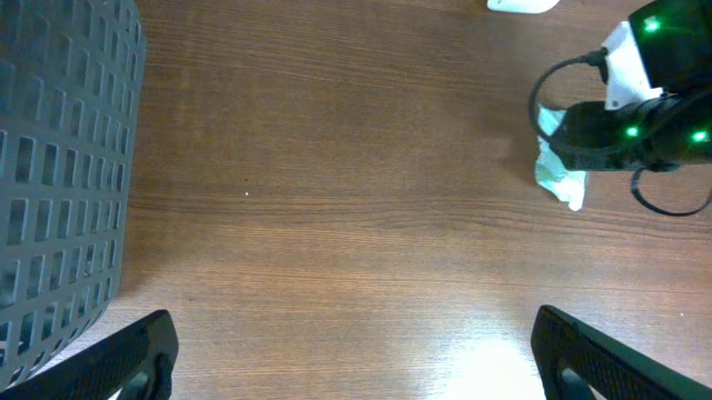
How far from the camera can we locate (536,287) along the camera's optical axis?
1.500ft

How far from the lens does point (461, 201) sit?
44.9 cm

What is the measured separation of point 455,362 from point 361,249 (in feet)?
0.597

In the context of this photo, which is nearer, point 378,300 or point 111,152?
point 111,152

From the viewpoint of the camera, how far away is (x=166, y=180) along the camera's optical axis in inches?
15.87

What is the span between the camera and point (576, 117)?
0.357 metres

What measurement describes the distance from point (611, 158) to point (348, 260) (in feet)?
0.946

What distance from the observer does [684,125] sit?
10.28 inches

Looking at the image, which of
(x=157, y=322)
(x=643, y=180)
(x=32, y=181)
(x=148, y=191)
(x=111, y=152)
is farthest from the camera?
(x=643, y=180)

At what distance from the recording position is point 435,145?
0.447m

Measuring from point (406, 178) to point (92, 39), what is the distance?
32.6cm

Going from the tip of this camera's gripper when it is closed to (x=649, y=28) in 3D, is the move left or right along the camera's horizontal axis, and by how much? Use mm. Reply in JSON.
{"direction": "right", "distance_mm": 212}

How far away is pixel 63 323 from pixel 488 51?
20.65 inches

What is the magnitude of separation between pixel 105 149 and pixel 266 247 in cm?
18.3

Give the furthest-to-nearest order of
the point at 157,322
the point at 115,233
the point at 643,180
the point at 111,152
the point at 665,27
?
the point at 643,180 > the point at 115,233 > the point at 111,152 > the point at 665,27 > the point at 157,322

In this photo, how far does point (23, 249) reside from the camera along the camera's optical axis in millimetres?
220

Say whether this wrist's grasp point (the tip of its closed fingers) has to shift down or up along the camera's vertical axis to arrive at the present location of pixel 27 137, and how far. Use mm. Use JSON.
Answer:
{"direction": "up", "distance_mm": 72}

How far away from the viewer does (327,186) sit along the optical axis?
0.427 m

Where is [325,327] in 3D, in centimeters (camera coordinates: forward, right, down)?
(42.0, -3.8, 14.7)

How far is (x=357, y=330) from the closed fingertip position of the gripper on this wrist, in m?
0.350

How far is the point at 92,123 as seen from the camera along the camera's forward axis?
29.2 cm

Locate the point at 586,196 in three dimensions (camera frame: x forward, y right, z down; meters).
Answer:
(0.472, 0.301, -0.006)

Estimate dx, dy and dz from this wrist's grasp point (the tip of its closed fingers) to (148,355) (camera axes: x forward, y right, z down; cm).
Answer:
(-1.3, -4.7, 0.2)

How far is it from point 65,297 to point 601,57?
52.4 cm

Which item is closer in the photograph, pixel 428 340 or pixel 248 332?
pixel 248 332

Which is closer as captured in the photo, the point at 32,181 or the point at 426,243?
the point at 32,181

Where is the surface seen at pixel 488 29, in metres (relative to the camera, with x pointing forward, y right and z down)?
(0.463, 0.169, -0.222)
